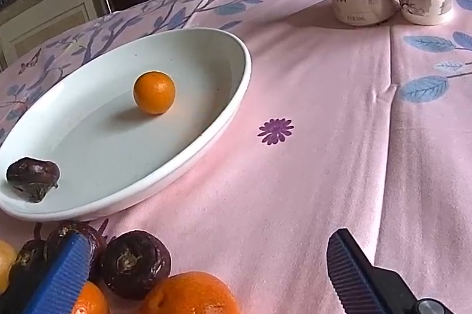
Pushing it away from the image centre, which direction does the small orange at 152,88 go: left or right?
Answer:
left
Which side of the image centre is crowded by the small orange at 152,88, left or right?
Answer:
left
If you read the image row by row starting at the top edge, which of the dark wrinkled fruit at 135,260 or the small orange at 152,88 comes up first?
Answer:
the small orange
